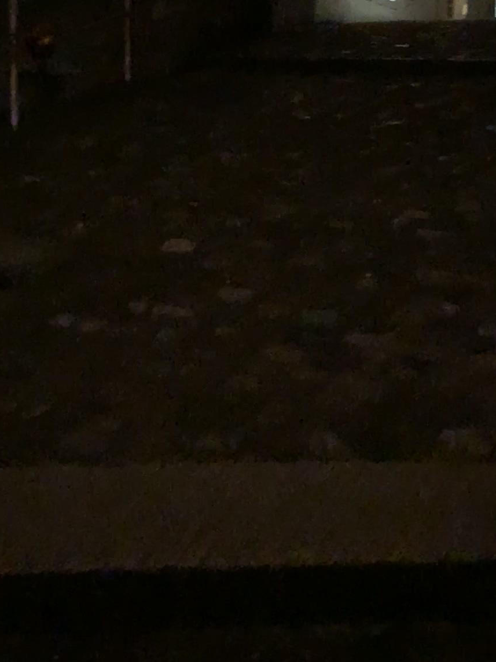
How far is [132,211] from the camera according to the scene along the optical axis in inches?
117

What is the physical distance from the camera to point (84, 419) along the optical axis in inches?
70.2

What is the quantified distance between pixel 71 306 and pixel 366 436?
0.89 metres

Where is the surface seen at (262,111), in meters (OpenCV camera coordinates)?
(0.07, -1.03, 4.29)

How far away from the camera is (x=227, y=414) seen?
6.02 feet

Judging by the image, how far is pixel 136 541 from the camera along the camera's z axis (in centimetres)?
144

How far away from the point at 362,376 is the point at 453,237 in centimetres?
96

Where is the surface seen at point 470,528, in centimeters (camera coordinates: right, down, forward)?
(36, 31, 154)

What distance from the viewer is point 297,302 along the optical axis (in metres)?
2.37

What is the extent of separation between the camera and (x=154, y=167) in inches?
134

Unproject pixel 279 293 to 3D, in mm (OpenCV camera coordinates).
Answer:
(83, -98, 2418)

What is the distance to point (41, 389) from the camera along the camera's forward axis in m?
1.90

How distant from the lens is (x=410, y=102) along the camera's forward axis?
4.53m

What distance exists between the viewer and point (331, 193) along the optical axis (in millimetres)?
3178
